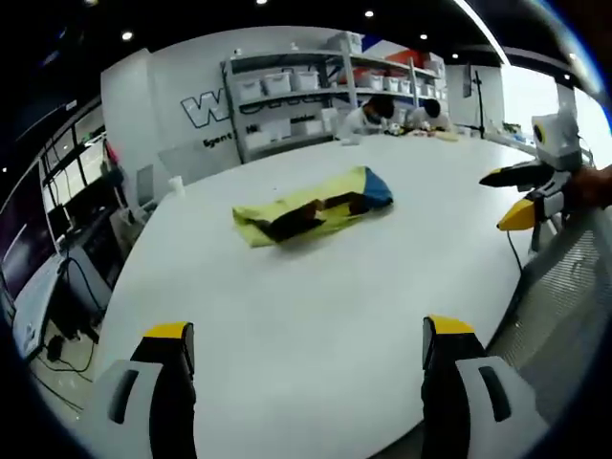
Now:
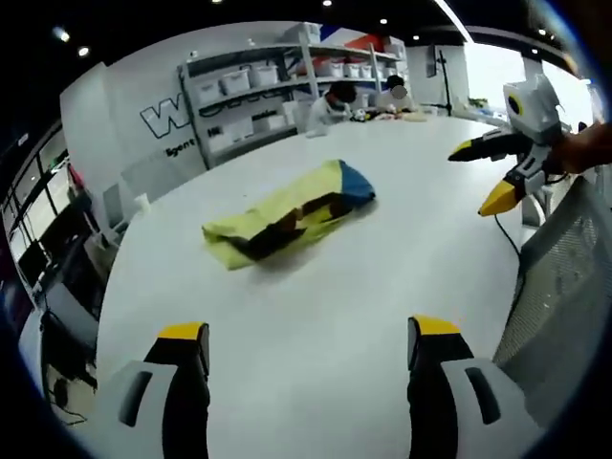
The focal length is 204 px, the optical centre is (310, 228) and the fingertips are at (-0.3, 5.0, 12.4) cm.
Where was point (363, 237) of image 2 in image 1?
[380, 236]
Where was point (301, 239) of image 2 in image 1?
[320, 229]
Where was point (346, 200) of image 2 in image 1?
[365, 201]
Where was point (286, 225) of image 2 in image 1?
[306, 213]
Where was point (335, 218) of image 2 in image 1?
[353, 215]
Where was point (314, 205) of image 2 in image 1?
[335, 201]
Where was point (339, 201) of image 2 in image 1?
[359, 201]
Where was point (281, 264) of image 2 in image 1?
[300, 248]
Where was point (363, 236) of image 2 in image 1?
[380, 235]
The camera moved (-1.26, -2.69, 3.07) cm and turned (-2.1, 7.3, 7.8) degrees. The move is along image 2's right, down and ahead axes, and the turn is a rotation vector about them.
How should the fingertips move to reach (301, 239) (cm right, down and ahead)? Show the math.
Match in image 1: (320, 229)
Lens distortion: small
With the camera's turn undone = (320, 229) rotated by (2.1, -7.3, -7.8) degrees = (294, 222)
Disparity in y = 222 − 239 = -17 px
Pixels from centre = 222 − 228 = -6 px
Depth = (focal length × move down − pixels from centre × move ahead) / disparity = (204 × (-2.69) − (-6) × 3.07) / (-17) = (-548.76 − (-18.42)) / (-17) = -530.34 / (-17) = 31.2 cm
Right of the camera = (x − centre x) × depth / focal length = (301 − 310) × 31.2 / 204 = -1.4 cm
Down from the camera = (y − centre y) × depth / focal length = (239 − 228) × 31.2 / 204 = 1.7 cm
Offset = (right, down, depth) − fingertips = (-1.4, 1.7, 31.2) − (-0.3, 5.0, 12.4) = (-1.1, -3.3, 18.8) cm
Between the fingers? no
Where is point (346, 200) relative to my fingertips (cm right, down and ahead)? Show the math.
Match in image 1: (365, 201)
Lens distortion: too large to triangulate
Depth ≈ 32.6 cm
Right of the camera ≈ 6.0 cm
Down from the camera ≈ -4.7 cm
Offset = (right, down, depth) − fingertips = (6.0, -4.7, 32.6) − (-0.3, 5.0, 12.4) = (6.3, -9.7, 20.2) cm
Between the fingers? no
